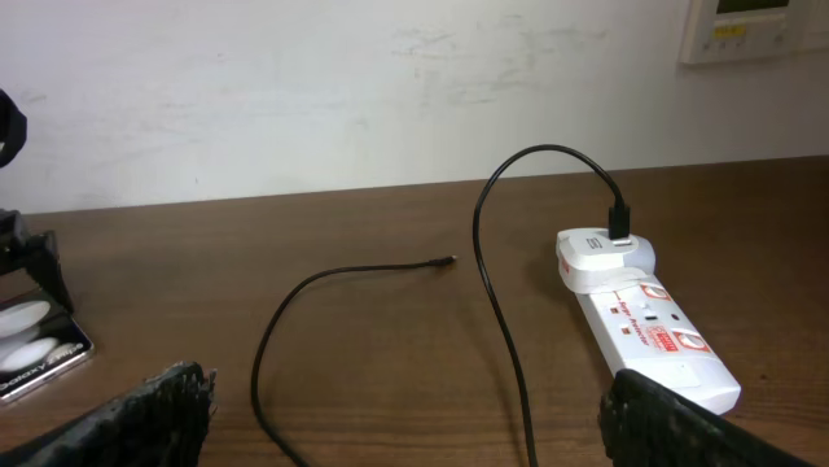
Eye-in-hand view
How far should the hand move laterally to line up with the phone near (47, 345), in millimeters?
For the phone near (47, 345): 329 mm left.

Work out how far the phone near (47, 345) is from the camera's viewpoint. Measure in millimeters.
It's about 374 mm away.

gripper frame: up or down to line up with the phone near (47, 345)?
Go down.

